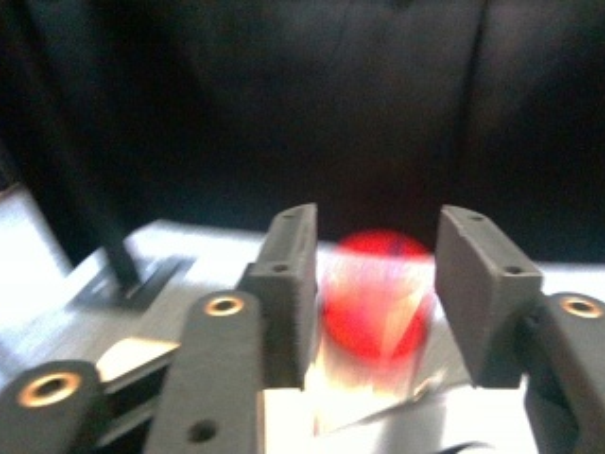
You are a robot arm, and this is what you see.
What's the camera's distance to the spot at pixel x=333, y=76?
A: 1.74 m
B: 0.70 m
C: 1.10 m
C
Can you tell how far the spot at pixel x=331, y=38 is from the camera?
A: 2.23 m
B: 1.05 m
B
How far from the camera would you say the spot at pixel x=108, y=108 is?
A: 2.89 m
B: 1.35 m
B
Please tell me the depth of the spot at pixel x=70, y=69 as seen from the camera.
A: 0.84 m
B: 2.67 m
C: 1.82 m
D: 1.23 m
D
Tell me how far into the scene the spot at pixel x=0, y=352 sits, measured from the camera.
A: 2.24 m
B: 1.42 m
B
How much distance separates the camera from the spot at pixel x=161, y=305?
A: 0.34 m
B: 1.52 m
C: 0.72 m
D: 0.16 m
B
